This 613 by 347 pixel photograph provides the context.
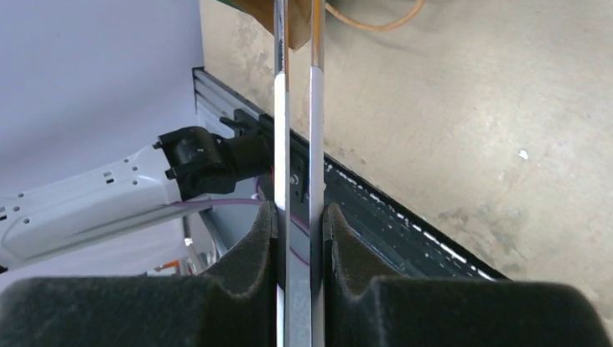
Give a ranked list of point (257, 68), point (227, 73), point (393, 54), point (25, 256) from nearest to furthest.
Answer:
point (393, 54) → point (25, 256) → point (257, 68) → point (227, 73)

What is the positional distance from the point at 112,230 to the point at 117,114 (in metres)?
0.326

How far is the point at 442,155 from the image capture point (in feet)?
0.971

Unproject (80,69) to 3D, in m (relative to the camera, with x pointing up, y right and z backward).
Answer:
(0.174, -0.380, -0.602)

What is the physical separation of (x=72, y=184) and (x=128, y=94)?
0.318 meters

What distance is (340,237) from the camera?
0.342 ft

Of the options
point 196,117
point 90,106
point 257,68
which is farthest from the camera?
point 196,117

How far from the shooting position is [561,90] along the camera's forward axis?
0.213 meters

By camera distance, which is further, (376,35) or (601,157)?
(376,35)

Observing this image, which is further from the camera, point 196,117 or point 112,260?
point 112,260

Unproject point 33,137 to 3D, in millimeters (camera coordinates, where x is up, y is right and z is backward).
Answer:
(62, -464, -606)

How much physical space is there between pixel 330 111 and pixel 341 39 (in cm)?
7.7

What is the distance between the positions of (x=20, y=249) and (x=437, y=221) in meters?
0.418

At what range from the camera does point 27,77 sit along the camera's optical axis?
0.564 meters

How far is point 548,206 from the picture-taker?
23.7 centimetres

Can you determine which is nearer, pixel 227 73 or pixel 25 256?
pixel 25 256

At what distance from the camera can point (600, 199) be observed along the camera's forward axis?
0.211 meters

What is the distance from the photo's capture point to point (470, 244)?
0.972 ft

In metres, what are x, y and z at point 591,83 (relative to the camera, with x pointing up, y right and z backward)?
(0.050, 0.160, -0.199)

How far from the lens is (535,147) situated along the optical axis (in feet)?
0.769

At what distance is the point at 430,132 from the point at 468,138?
0.111 ft

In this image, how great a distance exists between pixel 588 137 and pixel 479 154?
70 mm

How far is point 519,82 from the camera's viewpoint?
9.10 inches
